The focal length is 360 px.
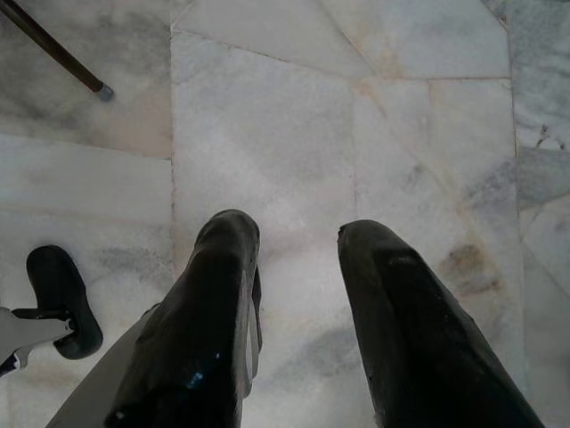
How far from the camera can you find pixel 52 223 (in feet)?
1.913

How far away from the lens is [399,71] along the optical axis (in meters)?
0.615

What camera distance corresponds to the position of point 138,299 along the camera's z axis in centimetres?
59.2

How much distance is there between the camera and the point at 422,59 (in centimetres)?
62.4

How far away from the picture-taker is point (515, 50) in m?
0.645

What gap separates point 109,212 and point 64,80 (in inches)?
9.15

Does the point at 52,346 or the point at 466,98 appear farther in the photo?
the point at 466,98

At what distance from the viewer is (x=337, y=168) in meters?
0.626

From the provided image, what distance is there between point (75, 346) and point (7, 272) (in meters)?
0.170

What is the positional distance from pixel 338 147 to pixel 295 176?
0.310ft

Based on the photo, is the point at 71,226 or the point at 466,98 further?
the point at 466,98

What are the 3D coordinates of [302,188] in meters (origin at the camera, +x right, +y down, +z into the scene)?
(0.030, -0.038, 0.620)

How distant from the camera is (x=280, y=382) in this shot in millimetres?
606

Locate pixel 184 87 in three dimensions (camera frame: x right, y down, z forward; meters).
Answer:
(-0.170, -0.208, 0.598)

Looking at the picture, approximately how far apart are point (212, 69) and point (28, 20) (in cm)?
25.5

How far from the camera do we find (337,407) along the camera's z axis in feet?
2.010

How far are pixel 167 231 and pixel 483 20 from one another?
0.675 meters

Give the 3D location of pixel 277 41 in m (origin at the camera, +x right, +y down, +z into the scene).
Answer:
(-0.013, -0.292, 0.609)

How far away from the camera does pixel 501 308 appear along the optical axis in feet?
2.110

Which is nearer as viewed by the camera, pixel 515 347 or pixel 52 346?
pixel 52 346

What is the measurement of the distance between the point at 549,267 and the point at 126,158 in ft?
2.575
